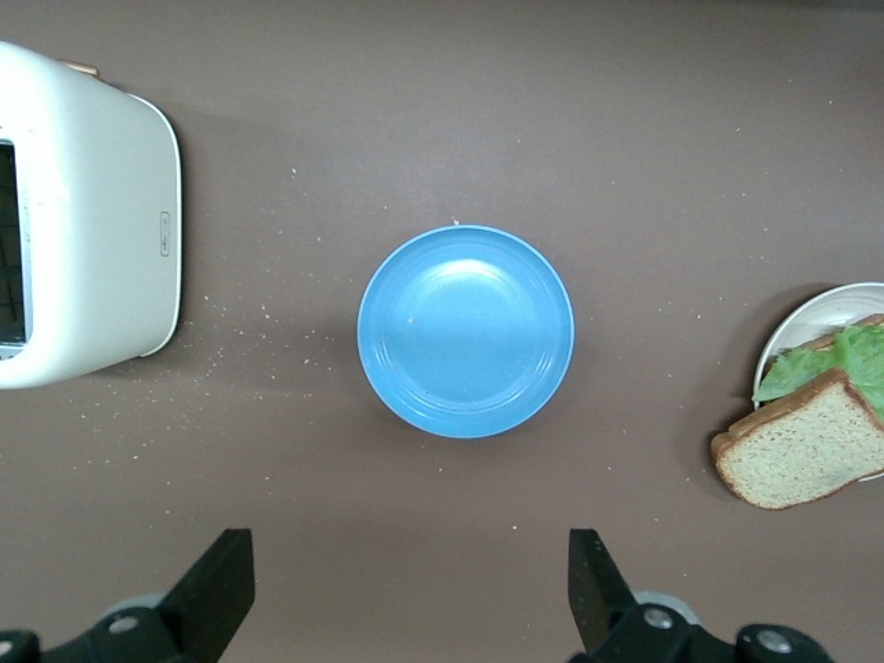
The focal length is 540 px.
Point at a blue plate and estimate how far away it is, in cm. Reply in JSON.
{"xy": [464, 334], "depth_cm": 50.9}
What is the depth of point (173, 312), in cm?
48.1
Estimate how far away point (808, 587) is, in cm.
57.5
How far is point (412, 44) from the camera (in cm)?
46.8
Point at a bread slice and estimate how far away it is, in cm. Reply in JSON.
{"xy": [811, 442], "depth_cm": 48.7}
